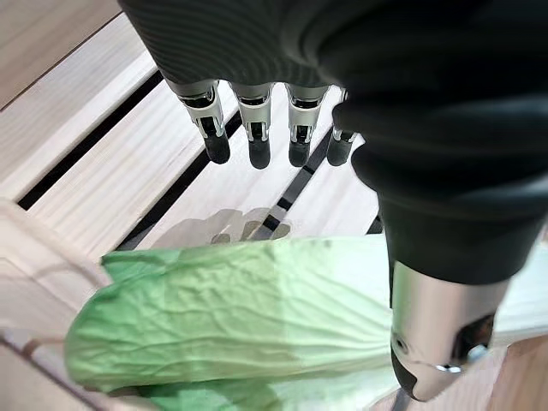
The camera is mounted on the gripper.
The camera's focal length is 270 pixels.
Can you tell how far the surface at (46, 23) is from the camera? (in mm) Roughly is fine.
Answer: 196 mm
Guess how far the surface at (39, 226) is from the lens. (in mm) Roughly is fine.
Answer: 181 mm
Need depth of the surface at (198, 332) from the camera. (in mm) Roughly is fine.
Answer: 139 mm
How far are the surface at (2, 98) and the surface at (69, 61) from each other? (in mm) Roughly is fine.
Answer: 59 mm
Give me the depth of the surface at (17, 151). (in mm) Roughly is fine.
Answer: 202 mm
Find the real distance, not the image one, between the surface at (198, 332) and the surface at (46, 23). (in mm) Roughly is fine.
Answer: 249 mm
